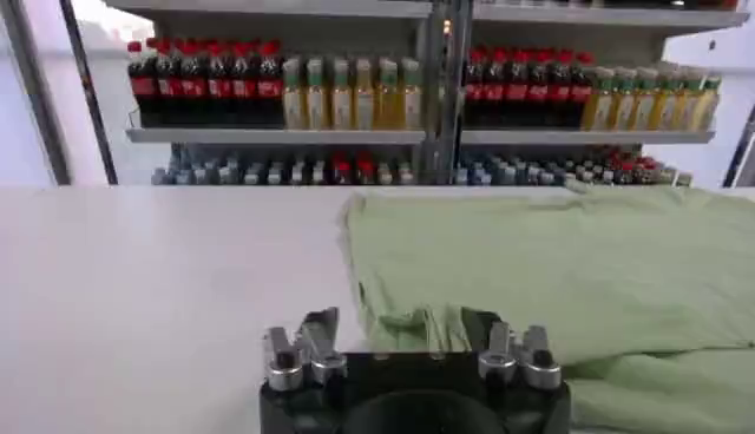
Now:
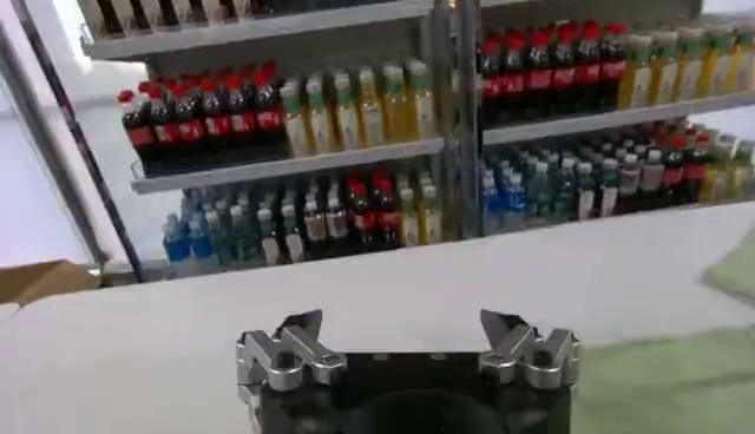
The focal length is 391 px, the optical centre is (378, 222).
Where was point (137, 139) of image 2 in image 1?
[139, 89]
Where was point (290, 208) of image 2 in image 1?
[276, 176]
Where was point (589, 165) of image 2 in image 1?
[551, 176]
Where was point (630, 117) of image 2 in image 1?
[590, 138]
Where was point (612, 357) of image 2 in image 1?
[528, 256]
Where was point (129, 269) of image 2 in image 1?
hidden
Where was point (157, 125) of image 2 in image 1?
[161, 78]
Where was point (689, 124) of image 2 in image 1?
[641, 155]
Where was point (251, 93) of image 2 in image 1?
[255, 64]
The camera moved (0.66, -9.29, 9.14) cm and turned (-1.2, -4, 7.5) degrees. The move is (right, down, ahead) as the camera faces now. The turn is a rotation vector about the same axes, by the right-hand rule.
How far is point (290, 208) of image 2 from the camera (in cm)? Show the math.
Same point in image 1: (276, 176)
Lens distortion: small
Without the rotation = (276, 176) rotated by (1.2, 4, -7.5) degrees = (299, 180)
Disparity in y = 180 - 208 = -28 px
Pixels from centre = 180 - 222 = -42 px
Depth = (focal length × move down - pixels from centre × move ahead) / disparity = (391 × (-9.29) - (-42) × 9.14) / (-28) = (-3632.39 - (-383.88)) / (-28) = -3248.51 / (-28) = 116.0 cm
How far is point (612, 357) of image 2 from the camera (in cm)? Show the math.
Same point in image 1: (528, 256)
Lens distortion: small
Without the rotation = (528, 256) rotated by (1.2, 4, -7.5) degrees = (563, 226)
Disparity in y = 226 - 357 = -131 px
Pixels from centre = 226 - 222 = 4 px
Depth = (focal length × move down - pixels from centre × move ahead) / disparity = (391 × (-9.29) - 4 × 9.14) / (-131) = (-3632.39 - 36.56) / (-131) = -3668.95 / (-131) = 28.0 cm
